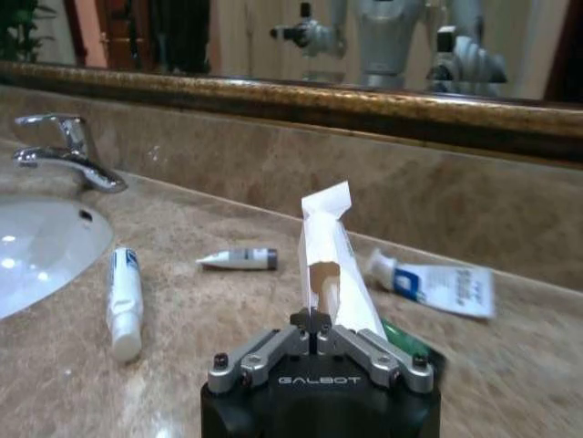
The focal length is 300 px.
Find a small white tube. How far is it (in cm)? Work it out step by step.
Position in the image: (124, 303)
Opposite edges: (124, 247), (124, 361)
Size in the image = 361 - 247 = 114 px
Real size: about 12.9 cm
Depth = focal length * real size / size in the image = 300 * 12.9 / 114 = 33.9 cm
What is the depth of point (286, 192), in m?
0.544
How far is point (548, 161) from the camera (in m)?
0.370
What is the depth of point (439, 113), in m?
0.393
